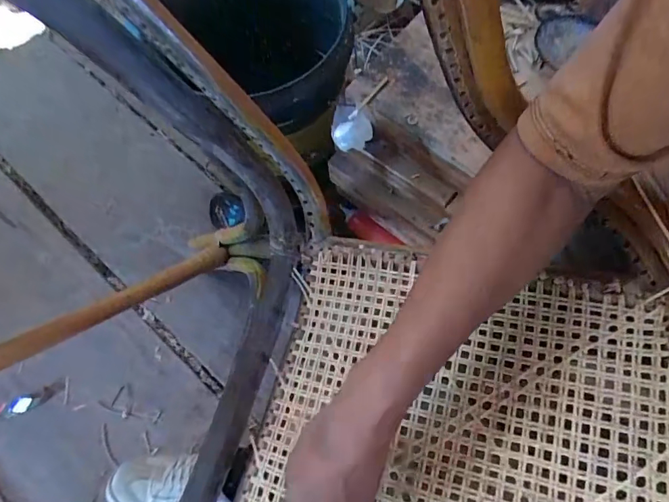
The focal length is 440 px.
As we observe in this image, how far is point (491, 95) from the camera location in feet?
1.048

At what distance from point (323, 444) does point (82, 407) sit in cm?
62.0

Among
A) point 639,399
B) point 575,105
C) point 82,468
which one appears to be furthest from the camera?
point 82,468

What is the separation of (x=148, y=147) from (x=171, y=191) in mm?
86

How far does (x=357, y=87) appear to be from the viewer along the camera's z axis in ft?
1.909

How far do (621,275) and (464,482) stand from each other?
220 mm

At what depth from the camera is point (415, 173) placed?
0.593m

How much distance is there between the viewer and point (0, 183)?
94.4 cm

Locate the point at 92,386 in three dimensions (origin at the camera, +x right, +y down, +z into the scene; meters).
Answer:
(-0.400, 0.226, 0.762)

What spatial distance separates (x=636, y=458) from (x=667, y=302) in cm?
12.6

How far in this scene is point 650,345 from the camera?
33.9 cm

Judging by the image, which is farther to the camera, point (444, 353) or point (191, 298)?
point (191, 298)

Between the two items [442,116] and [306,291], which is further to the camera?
[442,116]

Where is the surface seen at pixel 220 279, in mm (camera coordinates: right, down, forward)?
(-203, 52, 811)

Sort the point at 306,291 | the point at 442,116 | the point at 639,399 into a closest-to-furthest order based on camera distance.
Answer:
the point at 639,399
the point at 306,291
the point at 442,116

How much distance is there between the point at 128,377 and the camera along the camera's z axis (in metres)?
0.769

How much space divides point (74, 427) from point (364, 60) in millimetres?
857

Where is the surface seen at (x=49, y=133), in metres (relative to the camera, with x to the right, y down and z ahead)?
(-0.591, -0.245, 0.960)

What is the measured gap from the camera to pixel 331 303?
1.559 ft

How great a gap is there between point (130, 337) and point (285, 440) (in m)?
0.472

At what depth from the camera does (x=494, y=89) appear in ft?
1.036

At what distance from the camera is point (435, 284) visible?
30.1cm

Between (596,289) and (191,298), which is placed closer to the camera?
(596,289)
